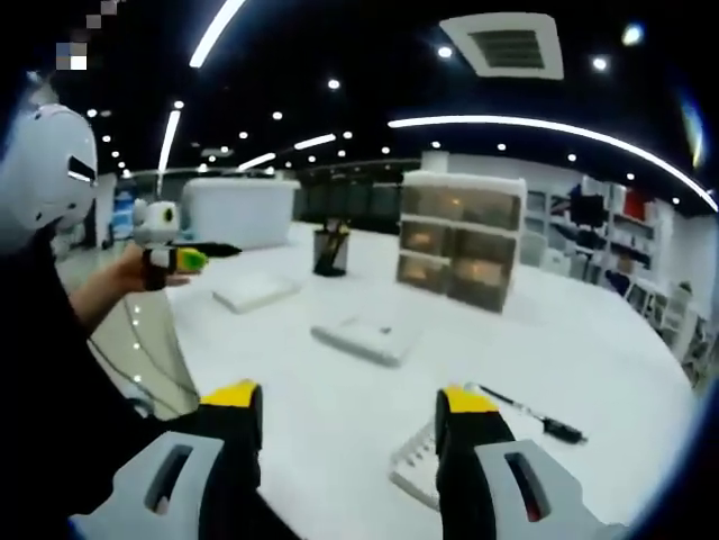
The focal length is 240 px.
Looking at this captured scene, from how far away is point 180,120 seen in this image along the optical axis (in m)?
2.92

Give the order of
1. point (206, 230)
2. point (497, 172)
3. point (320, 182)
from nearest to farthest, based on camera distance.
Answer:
point (206, 230) → point (497, 172) → point (320, 182)

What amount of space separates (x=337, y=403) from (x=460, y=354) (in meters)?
0.16

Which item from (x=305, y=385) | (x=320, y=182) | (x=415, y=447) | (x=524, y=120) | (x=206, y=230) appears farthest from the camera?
(x=320, y=182)

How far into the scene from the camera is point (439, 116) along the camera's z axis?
10.195 feet

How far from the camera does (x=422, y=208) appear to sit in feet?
1.37

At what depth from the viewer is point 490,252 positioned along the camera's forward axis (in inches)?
13.58

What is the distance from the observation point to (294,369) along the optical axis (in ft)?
0.72

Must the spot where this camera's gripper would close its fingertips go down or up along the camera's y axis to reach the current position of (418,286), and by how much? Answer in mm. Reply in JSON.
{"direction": "up", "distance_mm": 40}

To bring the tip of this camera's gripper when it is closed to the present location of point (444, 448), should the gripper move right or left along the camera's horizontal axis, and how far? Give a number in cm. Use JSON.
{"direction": "right", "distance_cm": 2.2}

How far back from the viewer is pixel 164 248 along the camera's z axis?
250 millimetres

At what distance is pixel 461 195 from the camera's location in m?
0.36

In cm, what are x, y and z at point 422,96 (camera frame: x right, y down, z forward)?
(106.7, -275.3, 271.6)

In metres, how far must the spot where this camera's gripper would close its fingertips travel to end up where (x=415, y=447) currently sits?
0.07

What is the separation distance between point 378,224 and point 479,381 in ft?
17.02

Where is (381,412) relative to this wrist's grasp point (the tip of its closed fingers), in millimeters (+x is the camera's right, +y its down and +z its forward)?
(12, 54, 44)

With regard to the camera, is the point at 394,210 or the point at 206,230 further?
the point at 394,210

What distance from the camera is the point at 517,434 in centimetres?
12.3

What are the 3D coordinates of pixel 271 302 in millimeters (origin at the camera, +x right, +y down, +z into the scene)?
(-132, 38, 371)

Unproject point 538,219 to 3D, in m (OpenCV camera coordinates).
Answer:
(3.692, -1.159, 3.564)

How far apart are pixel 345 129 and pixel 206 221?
471.5cm

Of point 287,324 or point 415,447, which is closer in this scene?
point 415,447

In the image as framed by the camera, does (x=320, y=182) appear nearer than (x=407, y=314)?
No

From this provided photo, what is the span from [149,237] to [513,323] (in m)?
0.60

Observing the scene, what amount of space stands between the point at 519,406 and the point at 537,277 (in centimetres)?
73.5

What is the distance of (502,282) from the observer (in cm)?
33.7

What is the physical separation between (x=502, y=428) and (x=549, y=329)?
0.38m
